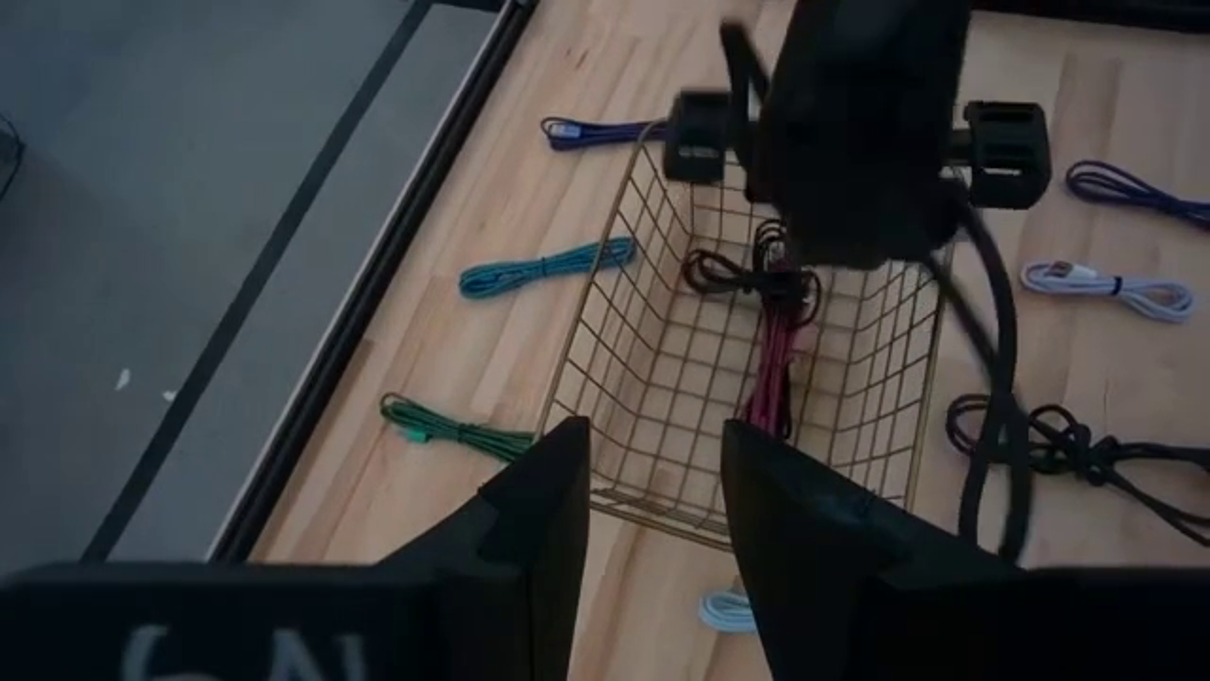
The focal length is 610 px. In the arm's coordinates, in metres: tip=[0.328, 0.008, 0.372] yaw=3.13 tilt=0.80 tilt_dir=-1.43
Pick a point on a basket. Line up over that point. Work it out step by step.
Basket: at (656, 362)
Going straight down, the gripper lands at: (707, 587)
Error right in the picture ≈ -0.030 m
Error up in the picture ≈ 0.178 m
Picture right, in the arm's axes = (cos(yaw), sin(yaw)) = (cos(3.13), sin(3.13)) = (-1.000, 0.012)
Picture up, in the arm's axes = (-sin(yaw), cos(yaw)) = (-0.012, -1.000)
Move = error right · picture right + error up · picture up = -0.030 · (-1.000, 0.012) + 0.178 · (-0.012, -1.000) = (0.028, -0.178) m
New position = tip + move = (0.328, 0.008) + (0.028, -0.178) = (0.356, -0.170) m
Distance to move = √(0.028² + (-0.178)²) = 0.180 m
Lined up to begin with (within 0.02 m)? 0.180 ≥ 0.02, so no
